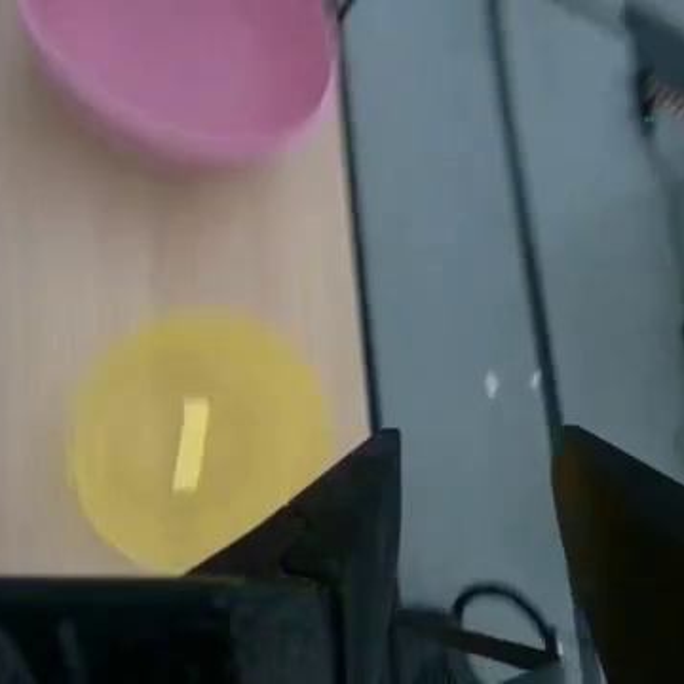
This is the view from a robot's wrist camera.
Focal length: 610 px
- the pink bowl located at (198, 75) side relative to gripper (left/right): left
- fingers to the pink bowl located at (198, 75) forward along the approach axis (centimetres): 27.8
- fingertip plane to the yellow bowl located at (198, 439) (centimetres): 18.0
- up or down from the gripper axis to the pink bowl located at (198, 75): up
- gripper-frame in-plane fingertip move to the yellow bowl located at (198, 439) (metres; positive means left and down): [+0.122, +0.099]
